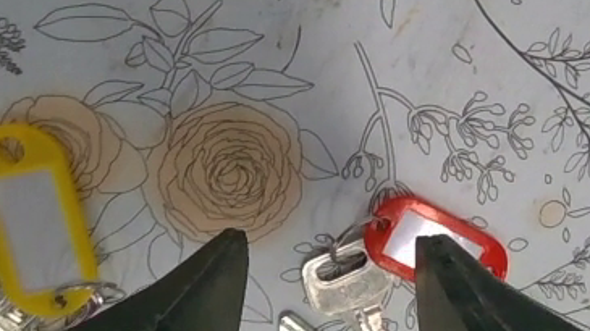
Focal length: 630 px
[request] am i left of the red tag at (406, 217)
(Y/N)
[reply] Y
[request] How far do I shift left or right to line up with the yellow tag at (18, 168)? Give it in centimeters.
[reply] 7 centimetres left
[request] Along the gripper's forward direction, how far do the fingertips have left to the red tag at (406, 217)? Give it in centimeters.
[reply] approximately 2 centimetres
